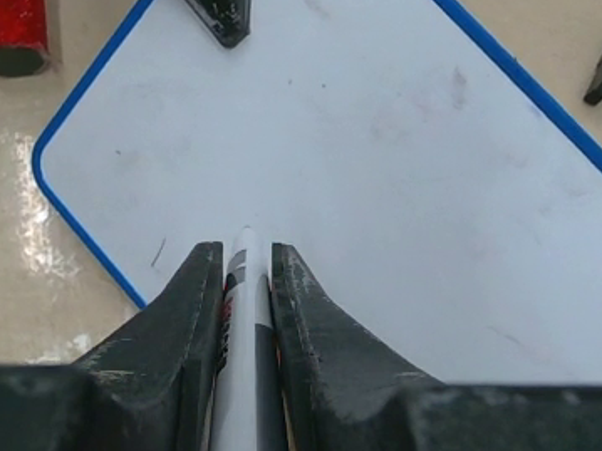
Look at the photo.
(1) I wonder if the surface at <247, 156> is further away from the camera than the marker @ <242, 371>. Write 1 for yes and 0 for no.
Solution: 1
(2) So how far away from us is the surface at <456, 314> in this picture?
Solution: About 10.9 in.
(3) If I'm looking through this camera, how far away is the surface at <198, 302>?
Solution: Roughly 4.4 in from the viewpoint.
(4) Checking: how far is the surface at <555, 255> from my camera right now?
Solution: 10.1 in.
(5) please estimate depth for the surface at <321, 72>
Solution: Looks like 10.5 in.
